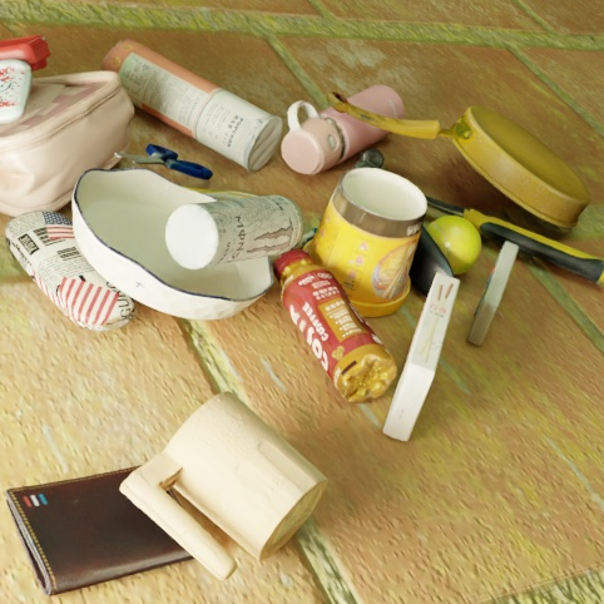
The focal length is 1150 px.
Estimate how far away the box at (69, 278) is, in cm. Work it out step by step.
Endpoints: (21, 215), (112, 329)
Physical size ≈ 13.3 cm
Apparent size = √((112 - 21)² + (329 - 215)²) = 146 px
Distance from the camera = focal length × physical size / apparent size = 1150 × 13.3 / 146 = 104.8 cm
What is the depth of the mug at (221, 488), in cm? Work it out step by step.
Endpoints: (171, 436), (287, 542)
Physical size ≈ 11.7 cm
Apparent size = √((287 - 171)² + (542 - 436)²) = 157 px
Distance from the camera = focal length × physical size / apparent size = 1150 × 11.7 / 157 = 85.7 cm
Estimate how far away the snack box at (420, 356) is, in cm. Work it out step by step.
Endpoints: (451, 274), (396, 439)
Physical size ≈ 16.1 cm
Apparent size = √((451 - 396)² + (439 - 274)²) = 174 px
Distance from the camera = focal length × physical size / apparent size = 1150 × 16.1 / 174 = 106.4 cm
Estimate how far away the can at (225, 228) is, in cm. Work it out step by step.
Endpoints: (164, 240), (302, 219)
Physical size ≈ 12.9 cm
Apparent size = √((302 - 164)² + (240 - 219)²) = 140 px
Distance from the camera = focal length × physical size / apparent size = 1150 × 12.9 / 140 = 106.0 cm
